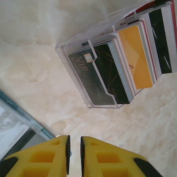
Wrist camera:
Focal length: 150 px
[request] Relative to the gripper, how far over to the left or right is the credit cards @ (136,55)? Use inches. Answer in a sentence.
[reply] The left/right gap between the gripper fingers and the credit cards @ (136,55) measures 2.9 inches right.
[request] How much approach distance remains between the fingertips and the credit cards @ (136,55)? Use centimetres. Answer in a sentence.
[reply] Measured along the approach axis, the fingertips are short of the credit cards @ (136,55) by 10.7 centimetres.
